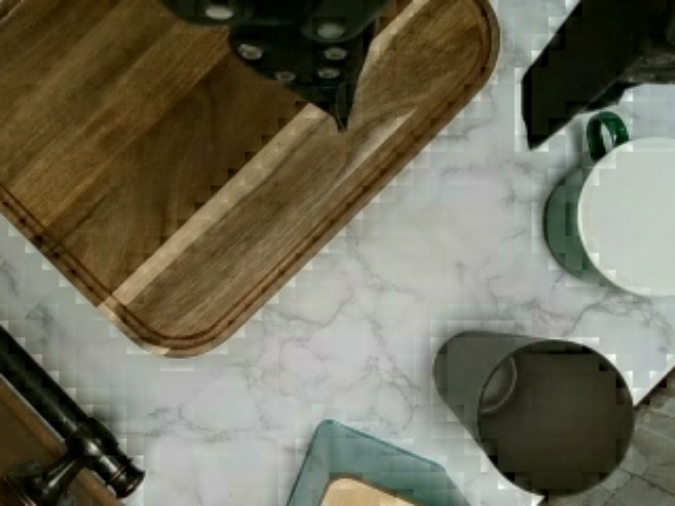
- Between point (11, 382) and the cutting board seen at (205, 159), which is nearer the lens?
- Point (11, 382) is nearer.
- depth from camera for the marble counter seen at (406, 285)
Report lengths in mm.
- 537 mm.
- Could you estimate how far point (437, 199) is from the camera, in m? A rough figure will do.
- I'd estimate 0.54 m.
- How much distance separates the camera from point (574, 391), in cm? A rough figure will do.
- Looks like 46 cm.
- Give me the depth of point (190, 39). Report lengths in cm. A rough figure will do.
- 51 cm from the camera.
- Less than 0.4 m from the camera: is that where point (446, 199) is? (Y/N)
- N.
